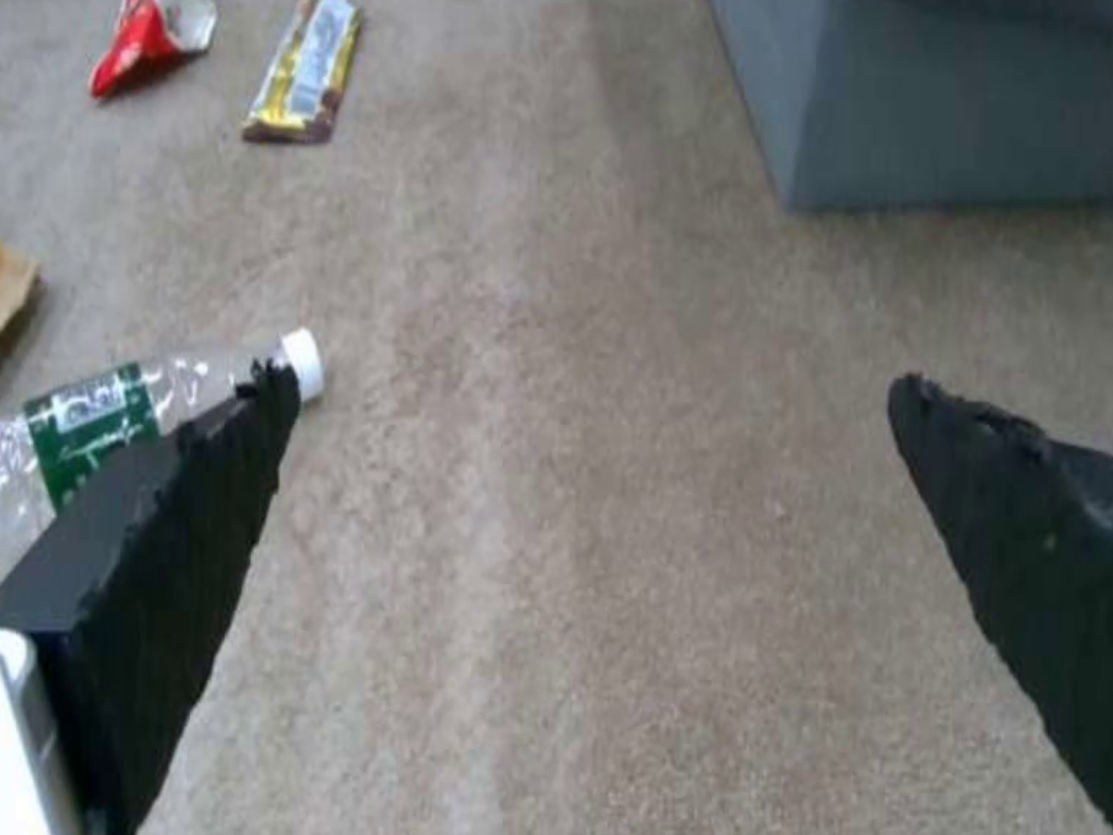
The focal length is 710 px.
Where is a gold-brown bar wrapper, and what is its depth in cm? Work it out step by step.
Position in the image: (307, 73)
Endpoints: (273, 58), (343, 86)
Size in the image = √((343 - 273)² + (86 - 58)²) = 75 px
True size ≈ 7.0 cm
Depth = focal length × true size / size in the image = 710 × 7.0 / 75 = 66.3 cm
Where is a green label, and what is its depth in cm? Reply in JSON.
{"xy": [86, 421], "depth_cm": 35.3}
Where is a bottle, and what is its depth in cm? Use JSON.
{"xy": [23, 464], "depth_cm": 34.1}
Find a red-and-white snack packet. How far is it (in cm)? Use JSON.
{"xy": [168, 15], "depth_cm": 64.2}
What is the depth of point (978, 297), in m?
0.470
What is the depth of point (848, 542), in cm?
37.6
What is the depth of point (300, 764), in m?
0.324
